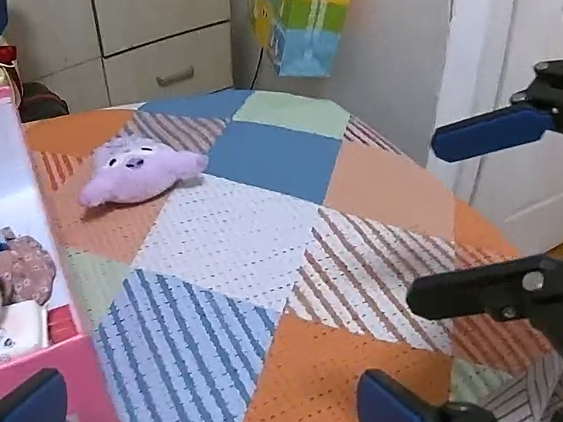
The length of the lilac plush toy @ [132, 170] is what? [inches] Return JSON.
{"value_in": 3.9}
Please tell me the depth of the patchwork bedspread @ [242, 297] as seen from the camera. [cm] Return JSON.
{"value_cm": 38.1}
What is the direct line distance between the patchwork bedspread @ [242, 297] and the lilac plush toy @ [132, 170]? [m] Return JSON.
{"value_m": 0.144}
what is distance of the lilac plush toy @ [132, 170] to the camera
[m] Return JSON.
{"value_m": 0.433}
